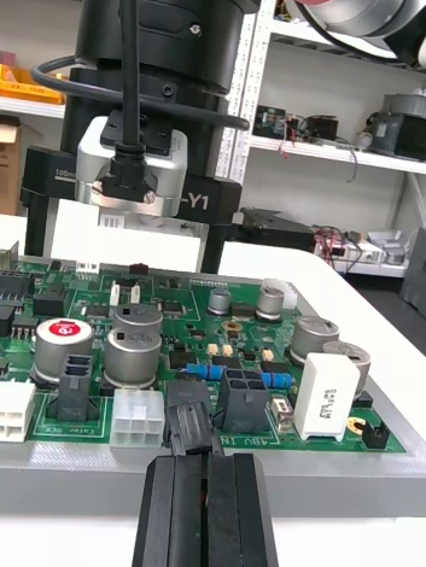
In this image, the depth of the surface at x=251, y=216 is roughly 2.760 metres.
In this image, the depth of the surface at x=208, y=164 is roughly 0.235 metres.
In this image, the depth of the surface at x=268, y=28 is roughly 1.950 metres.
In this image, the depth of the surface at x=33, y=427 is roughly 0.139 metres.
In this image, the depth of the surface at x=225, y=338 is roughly 0.211 metres.
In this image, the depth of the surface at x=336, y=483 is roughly 0.136 metres.
